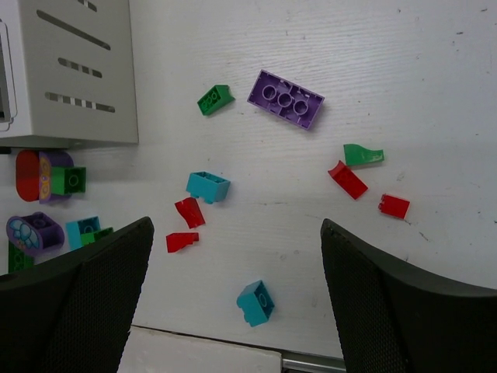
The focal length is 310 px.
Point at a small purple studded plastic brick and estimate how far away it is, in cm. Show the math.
Location: (278, 96)
Endpoints: (255, 85), (316, 114)
Span in pixels = sqrt((316 - 255)^2 + (114 - 85)^2) = 68 px
Actual span ≈ 6.2 cm
Distance = focal length * actual span / span in pixels = 310 * 6.2 / 68 = 28.3 cm
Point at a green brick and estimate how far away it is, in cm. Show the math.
Location: (218, 97)
Endpoints: (199, 108), (228, 90)
Span in pixels = sqrt((228 - 199)^2 + (108 - 90)^2) = 34 px
Actual span ≈ 3.5 cm
Distance = focal length * actual span / span in pixels = 310 * 3.5 / 34 = 31.9 cm
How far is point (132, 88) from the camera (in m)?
0.34
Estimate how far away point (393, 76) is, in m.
0.26
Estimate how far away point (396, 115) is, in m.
0.27
